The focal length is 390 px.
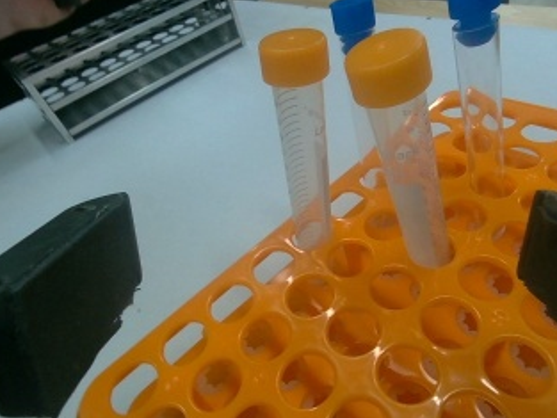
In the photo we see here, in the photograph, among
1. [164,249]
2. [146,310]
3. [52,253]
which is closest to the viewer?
[52,253]

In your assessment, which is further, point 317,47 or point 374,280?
point 374,280

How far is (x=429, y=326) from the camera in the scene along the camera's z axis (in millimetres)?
129

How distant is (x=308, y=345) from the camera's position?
13.3 cm

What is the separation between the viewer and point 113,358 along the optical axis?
210 millimetres

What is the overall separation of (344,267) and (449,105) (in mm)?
123

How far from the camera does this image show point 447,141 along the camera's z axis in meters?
0.189

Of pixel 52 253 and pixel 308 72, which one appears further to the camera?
pixel 308 72

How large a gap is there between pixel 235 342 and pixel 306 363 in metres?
0.027

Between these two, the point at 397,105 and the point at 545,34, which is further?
the point at 545,34

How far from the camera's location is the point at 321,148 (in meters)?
0.134

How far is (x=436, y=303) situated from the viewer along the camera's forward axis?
0.132m

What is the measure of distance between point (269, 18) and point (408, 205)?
1.664ft

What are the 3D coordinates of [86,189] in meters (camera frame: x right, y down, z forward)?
(-0.165, -0.017, 0.342)

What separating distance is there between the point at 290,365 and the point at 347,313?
1.07 inches

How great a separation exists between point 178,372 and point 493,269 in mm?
119

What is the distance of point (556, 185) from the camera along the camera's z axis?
151 millimetres

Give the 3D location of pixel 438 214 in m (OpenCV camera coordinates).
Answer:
(0.054, 0.002, 0.127)

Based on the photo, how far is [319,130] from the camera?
130 millimetres

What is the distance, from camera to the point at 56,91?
1.329 feet

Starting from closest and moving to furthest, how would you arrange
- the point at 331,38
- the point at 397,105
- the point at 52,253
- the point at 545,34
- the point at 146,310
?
the point at 52,253 < the point at 397,105 < the point at 146,310 < the point at 545,34 < the point at 331,38

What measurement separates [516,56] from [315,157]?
0.286m

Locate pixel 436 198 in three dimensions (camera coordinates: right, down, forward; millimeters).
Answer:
(52, -3, 124)
